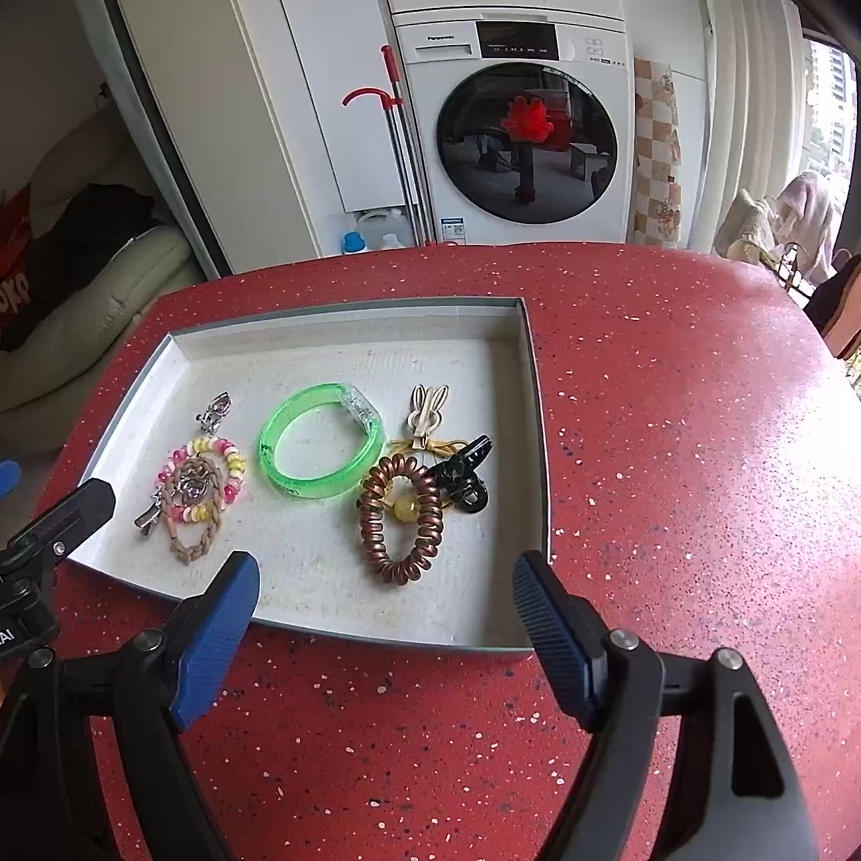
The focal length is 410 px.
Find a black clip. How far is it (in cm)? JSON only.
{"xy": [455, 476], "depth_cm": 19.0}
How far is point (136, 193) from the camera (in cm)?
89.8
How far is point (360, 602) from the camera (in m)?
0.183
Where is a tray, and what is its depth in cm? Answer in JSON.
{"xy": [466, 345], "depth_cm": 26.7}
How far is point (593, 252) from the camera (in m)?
0.317
